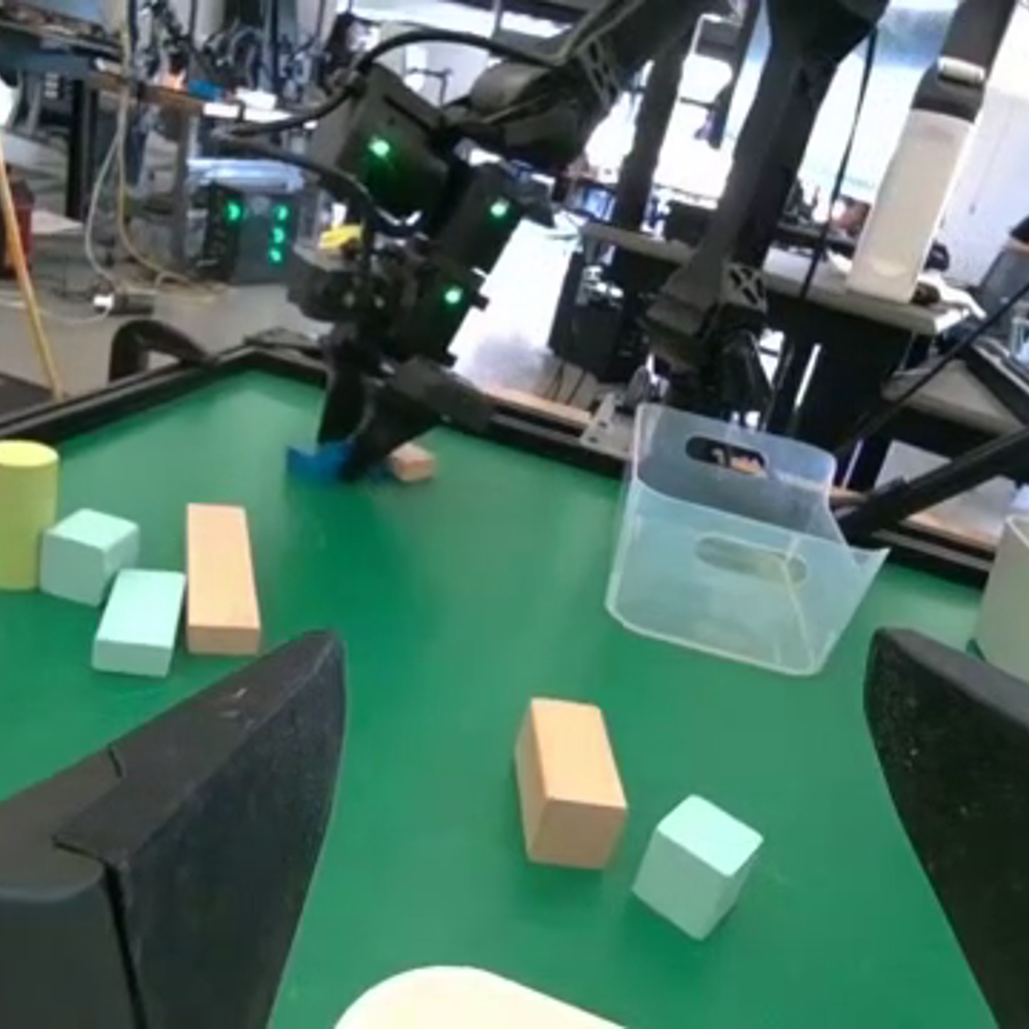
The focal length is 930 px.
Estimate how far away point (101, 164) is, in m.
4.209
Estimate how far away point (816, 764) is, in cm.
42.7
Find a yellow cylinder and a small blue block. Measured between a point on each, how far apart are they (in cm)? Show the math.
Yellow cylinder: at (15, 458), depth ≈ 38.4 cm
Small blue block: at (138, 633), depth ≈ 36.9 cm
Gap in the image plane ≈ 9.1 cm
Depth gap = 38.4 - 36.9 = 1.5 cm
Distance = sqrt(gap in the image plane^2 + depth gap^2) = sqrt(9.1^2 + 1.5^2) = 9.2 cm
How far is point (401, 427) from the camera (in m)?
0.592
